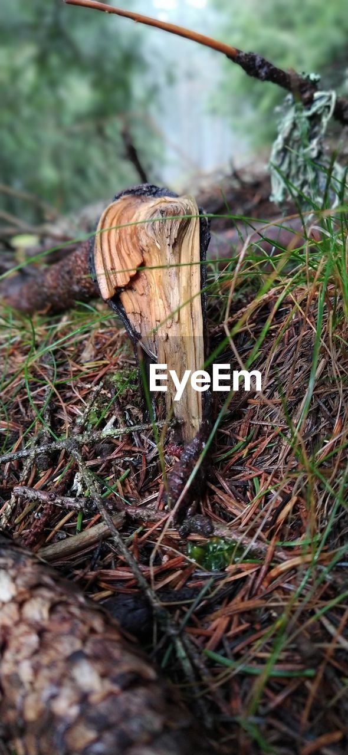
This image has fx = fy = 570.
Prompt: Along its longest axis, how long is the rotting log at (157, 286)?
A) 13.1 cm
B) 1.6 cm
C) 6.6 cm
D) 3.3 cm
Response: A

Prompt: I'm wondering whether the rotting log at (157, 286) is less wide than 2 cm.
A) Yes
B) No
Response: B

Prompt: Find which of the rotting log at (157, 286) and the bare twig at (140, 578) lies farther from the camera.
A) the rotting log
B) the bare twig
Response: A

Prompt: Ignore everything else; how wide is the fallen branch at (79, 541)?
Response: 0.8 cm

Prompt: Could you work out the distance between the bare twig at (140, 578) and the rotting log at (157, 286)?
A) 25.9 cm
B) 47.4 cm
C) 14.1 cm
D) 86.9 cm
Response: C

